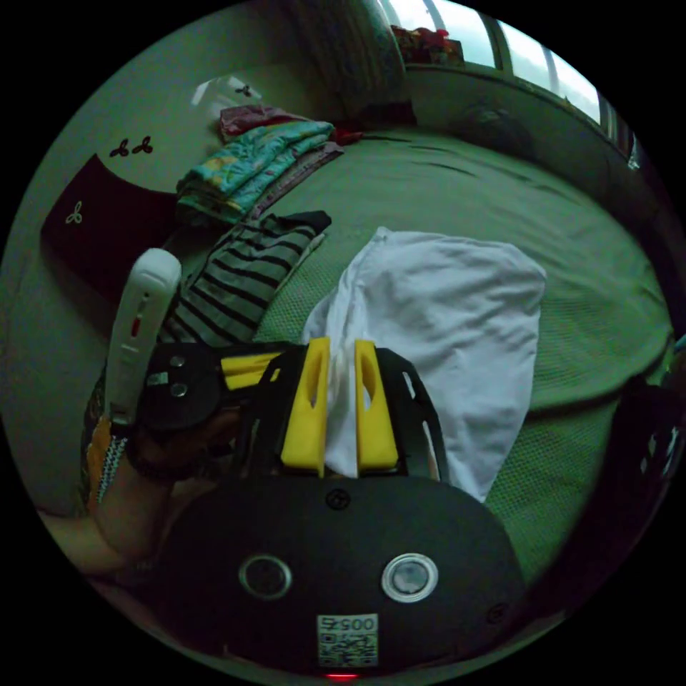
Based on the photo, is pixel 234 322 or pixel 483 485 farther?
pixel 234 322

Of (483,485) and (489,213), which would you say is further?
(489,213)

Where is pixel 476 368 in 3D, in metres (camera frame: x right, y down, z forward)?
(0.147, 0.022, 0.196)

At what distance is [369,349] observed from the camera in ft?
0.35

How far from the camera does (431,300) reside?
8.38 inches

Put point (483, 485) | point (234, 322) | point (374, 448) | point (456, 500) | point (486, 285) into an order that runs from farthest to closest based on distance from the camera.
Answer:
point (234, 322) > point (486, 285) > point (483, 485) > point (374, 448) > point (456, 500)

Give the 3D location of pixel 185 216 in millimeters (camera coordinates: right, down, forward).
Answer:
(-465, -384, 395)

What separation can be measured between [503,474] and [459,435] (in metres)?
0.08

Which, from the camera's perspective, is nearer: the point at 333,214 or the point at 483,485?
the point at 483,485

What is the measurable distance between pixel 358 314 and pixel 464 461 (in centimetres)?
19.8

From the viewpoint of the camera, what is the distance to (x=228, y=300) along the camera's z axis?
0.28 m

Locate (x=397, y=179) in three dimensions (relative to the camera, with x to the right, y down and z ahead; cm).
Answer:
(12.8, -41.2, 37.9)

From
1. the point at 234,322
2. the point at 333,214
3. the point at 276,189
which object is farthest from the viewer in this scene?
the point at 276,189

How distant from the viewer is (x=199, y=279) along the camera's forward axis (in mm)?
319

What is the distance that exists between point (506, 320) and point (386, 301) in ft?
0.52

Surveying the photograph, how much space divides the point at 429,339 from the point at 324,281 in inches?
6.54

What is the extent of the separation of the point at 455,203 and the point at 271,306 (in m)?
0.41

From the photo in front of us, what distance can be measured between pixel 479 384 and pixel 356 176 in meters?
0.56

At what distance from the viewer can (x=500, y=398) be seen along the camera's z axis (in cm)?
17.5

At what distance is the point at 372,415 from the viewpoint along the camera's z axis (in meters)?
0.07

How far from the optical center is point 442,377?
20.2 cm

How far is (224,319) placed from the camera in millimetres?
277

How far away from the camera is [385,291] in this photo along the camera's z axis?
0.749 feet
